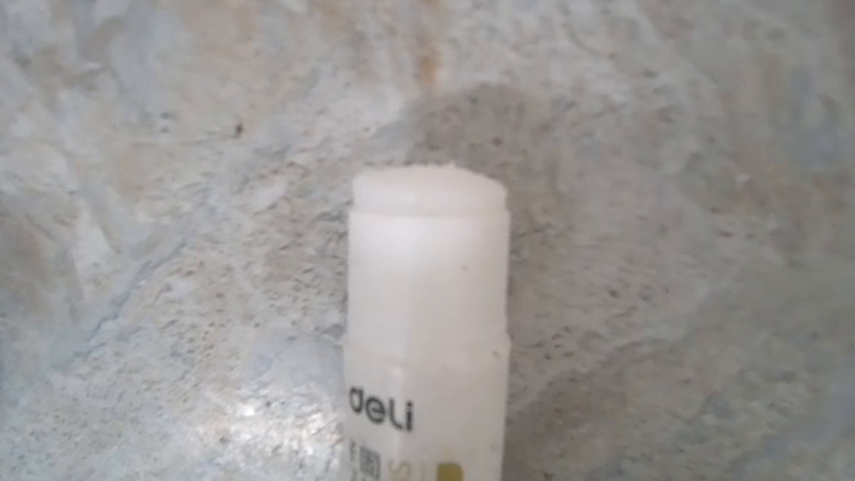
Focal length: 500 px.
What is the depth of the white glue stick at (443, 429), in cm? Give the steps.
True size ~ 2.3 cm
Edges: (343, 426), (503, 432)
Apparent size = sqrt((503 - 343)**2 + (432 - 426)**2) = 160 px
Depth = focal length * true size / apparent size = 500 * 2.3 / 160 = 7.2 cm
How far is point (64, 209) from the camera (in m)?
0.099
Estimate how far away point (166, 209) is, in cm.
9.6
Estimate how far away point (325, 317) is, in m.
0.095
